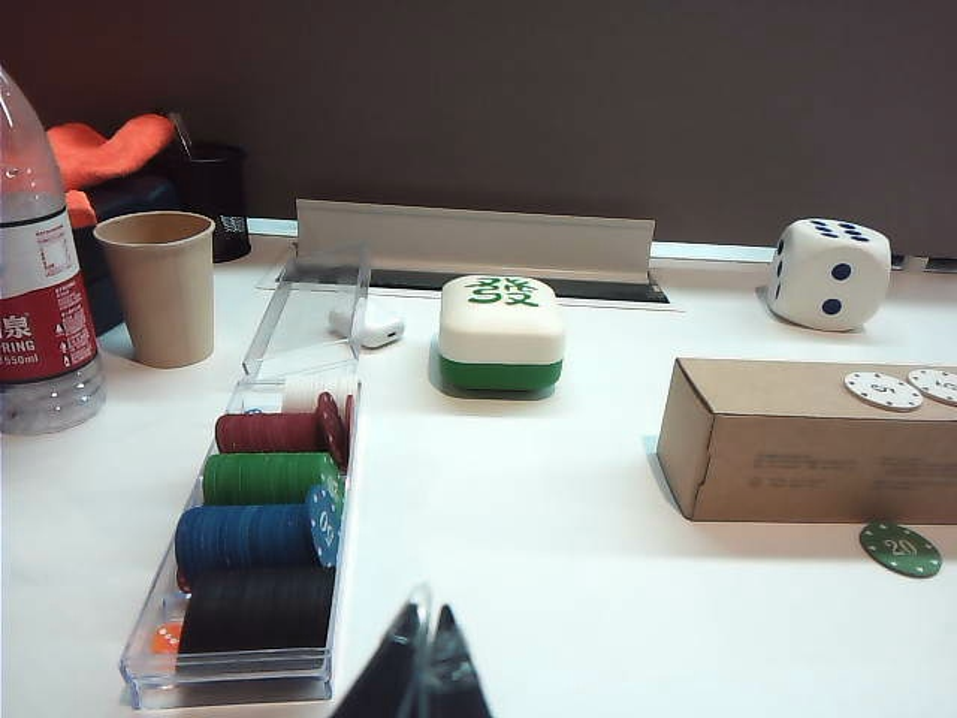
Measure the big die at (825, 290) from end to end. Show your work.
Physical size ≈ 10.1 cm
Edges: (816, 329), (843, 221)
Size in the image = sqrt((843 - 816)^2 + (329 - 221)^2) = 111 px
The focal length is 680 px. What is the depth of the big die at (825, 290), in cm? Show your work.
Distance = focal length * physical size / size in the image = 680 * 10.1 / 111 = 61.9 cm
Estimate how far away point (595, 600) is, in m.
0.313
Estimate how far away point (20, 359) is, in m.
0.373
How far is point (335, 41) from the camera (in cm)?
64.4
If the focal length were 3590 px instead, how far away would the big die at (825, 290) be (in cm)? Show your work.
Distance = focal length * physical size / size in the image = 3590 * 10.1 / 111 = 326.7 cm
